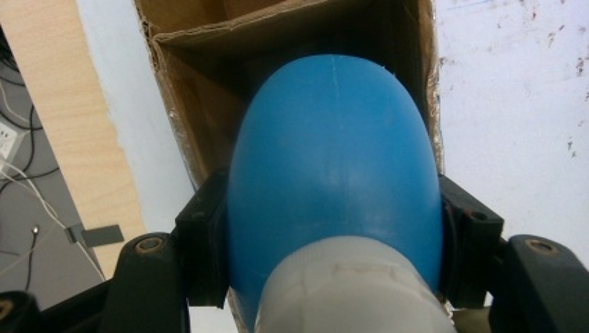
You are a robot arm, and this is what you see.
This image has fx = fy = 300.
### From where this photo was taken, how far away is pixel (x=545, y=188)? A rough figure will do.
Around 11 inches

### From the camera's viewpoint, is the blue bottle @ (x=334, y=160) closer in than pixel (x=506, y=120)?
Yes

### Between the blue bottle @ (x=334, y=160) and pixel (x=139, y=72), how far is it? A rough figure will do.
Around 11 inches

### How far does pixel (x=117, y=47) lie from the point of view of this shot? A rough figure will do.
Around 11 inches

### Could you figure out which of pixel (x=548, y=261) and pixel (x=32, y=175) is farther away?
Pixel (x=32, y=175)

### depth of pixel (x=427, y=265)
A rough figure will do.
Around 3 inches

